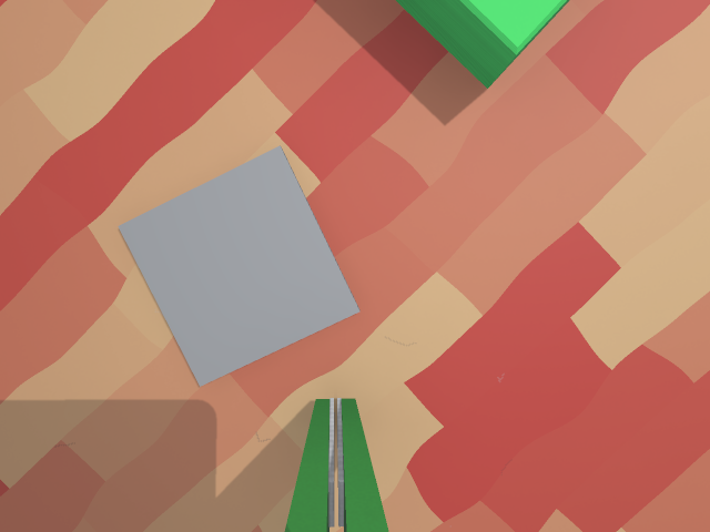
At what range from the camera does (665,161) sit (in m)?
0.128

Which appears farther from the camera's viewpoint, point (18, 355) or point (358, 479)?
point (18, 355)

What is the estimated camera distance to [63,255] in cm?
13.4

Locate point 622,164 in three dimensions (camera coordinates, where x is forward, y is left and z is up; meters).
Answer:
(0.128, -0.078, 0.030)

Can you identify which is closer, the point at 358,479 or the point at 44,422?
the point at 358,479

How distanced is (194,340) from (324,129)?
7.4 centimetres

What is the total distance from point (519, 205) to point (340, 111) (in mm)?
60

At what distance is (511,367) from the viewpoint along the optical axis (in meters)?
0.134

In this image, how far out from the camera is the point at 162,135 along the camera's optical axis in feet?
0.429

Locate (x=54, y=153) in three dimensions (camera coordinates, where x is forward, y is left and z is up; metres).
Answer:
(0.132, 0.090, 0.034)

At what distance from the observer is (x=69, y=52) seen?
0.130 meters

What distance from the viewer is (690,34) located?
0.125m

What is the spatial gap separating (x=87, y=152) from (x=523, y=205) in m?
0.131

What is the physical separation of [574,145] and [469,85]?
3.5cm

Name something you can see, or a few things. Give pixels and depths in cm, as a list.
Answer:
- tile (240, 266): 13.1 cm

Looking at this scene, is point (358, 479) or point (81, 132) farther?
point (81, 132)

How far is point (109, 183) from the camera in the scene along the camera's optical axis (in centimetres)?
13.2

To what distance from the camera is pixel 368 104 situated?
0.422ft
